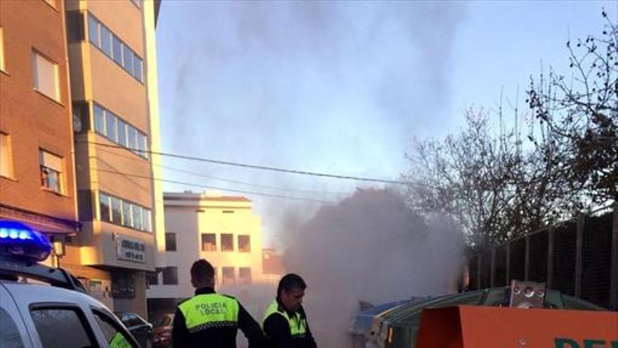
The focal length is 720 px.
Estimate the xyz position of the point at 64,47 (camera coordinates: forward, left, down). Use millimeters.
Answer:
(21266, 7229, -3734)

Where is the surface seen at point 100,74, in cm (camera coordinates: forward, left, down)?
(2420, 702, -335)

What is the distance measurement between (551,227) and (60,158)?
1484 cm

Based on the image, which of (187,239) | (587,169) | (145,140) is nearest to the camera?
(587,169)

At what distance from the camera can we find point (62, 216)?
19766 mm

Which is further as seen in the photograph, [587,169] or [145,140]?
[145,140]

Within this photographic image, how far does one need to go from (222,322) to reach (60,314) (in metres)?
1.44

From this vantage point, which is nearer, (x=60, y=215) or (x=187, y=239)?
(x=60, y=215)

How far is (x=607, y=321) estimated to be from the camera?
9.46 feet

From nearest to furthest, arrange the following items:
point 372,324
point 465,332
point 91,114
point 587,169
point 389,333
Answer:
1. point 465,332
2. point 389,333
3. point 372,324
4. point 587,169
5. point 91,114

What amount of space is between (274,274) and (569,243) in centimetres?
2646

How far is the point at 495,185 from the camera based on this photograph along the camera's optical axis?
54.1ft

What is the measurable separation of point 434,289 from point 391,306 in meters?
8.87

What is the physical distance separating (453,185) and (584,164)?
362 inches

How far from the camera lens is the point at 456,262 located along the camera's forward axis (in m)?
18.7

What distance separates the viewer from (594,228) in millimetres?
8070

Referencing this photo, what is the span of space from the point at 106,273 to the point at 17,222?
2232 centimetres

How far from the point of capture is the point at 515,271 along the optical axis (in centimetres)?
1208

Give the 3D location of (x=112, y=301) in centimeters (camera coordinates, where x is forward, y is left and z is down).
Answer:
(2505, 685, 445)

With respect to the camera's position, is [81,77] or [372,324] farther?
[81,77]

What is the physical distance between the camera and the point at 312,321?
19.7 metres

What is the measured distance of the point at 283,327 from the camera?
183 inches

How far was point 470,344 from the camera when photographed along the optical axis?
2828 millimetres
